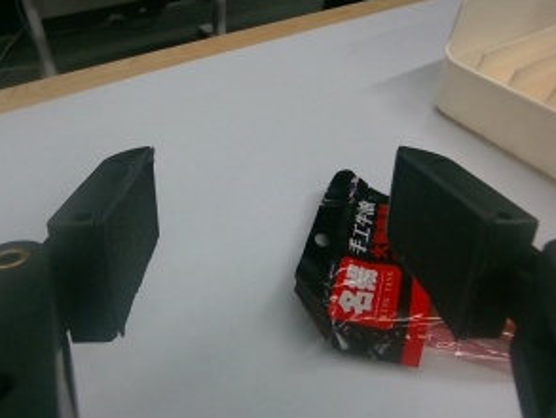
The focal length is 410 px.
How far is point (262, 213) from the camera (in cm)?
26.4
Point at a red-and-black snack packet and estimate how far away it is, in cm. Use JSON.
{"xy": [365, 301], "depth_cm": 20.7}
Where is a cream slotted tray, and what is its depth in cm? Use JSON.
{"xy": [545, 71], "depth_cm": 31.2}
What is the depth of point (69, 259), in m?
0.07
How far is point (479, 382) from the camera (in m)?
0.19
